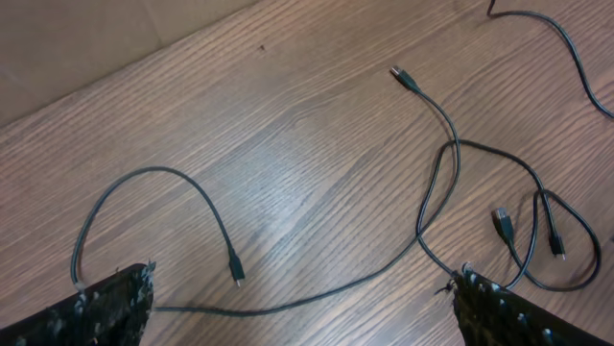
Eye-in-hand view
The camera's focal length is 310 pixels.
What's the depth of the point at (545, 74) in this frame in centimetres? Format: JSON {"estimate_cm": 47.3}
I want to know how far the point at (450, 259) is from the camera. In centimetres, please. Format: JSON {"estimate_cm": 38.3}
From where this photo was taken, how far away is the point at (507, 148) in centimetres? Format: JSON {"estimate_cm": 43.2}
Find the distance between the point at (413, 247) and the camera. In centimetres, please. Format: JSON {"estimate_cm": 38.0}
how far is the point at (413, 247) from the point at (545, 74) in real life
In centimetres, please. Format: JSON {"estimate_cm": 35.0}
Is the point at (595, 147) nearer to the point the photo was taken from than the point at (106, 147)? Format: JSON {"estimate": false}
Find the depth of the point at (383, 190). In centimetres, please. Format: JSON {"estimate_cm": 39.1}
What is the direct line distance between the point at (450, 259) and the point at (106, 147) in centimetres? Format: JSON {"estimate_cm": 42.9}
